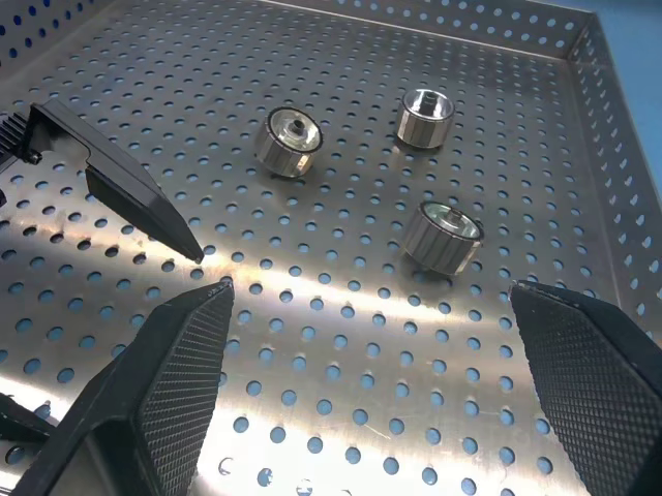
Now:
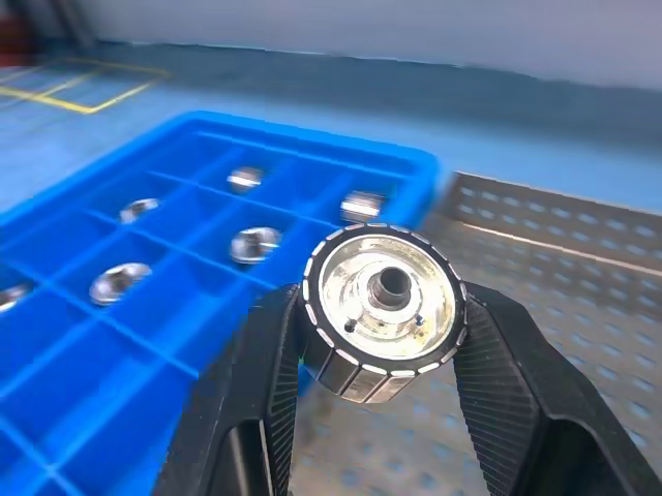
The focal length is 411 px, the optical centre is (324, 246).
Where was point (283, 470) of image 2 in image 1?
on the gripper
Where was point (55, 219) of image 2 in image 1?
out of view
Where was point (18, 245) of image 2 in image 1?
out of view
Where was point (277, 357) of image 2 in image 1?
on the gripper
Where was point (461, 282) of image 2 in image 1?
on the gripper
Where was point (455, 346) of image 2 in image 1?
on the gripper
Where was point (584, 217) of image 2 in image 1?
out of view
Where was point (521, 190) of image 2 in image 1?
out of view
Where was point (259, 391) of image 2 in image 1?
on the gripper
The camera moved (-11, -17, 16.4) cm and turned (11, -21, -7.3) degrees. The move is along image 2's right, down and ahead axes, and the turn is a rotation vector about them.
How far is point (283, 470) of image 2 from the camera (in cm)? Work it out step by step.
Same point in image 1: it moves with the camera, so can't triangulate
Estimated depth ~ 7.0 cm
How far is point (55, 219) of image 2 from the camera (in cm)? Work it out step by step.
Same point in image 1: out of view, so can't triangulate
Estimated depth ~ 27.4 cm
